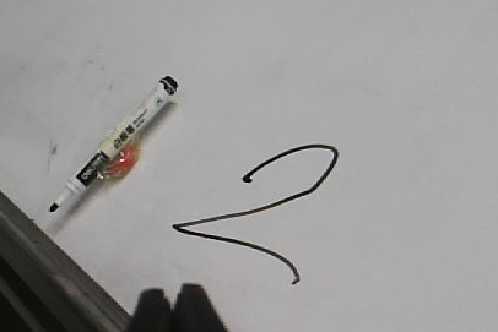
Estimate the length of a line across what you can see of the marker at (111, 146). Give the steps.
Real span ≈ 13.6 cm
Endpoints: (52, 211), (174, 79)
Span in the image = √((174 - 52)² + (211 - 79)²) = 180 px
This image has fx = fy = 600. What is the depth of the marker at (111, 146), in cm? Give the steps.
Depth = focal length · real span / span in the image = 600 · 13.6 / 180 = 45.3 cm
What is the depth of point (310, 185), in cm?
37.9
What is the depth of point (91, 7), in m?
0.62
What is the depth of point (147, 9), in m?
0.57
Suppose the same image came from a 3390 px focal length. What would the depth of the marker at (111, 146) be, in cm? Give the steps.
Depth = focal length · real span / span in the image = 3390 · 13.6 / 180 = 256.1 cm
